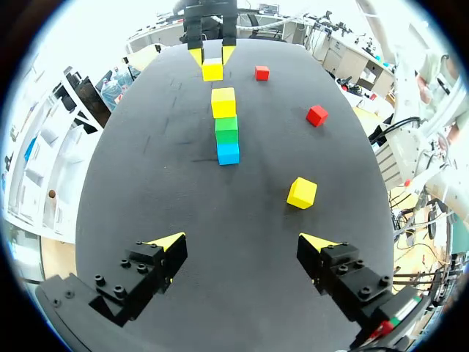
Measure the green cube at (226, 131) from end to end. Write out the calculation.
True size: about 3.4 cm
Endpoints: (225, 118), (227, 143)
Size in pixels = sqrt((227 - 225)^2 + (143 - 118)^2) = 25 px
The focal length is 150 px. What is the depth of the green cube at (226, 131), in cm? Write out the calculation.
Depth = focal length * true size / size in pixels = 150 * 3.4 / 25 = 20.4 cm
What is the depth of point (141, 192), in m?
0.217
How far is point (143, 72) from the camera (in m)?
0.384
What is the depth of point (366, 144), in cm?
26.9
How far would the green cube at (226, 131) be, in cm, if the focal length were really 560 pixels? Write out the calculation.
Depth = focal length * true size / size in pixels = 560 * 3.4 / 25 = 76.2 cm
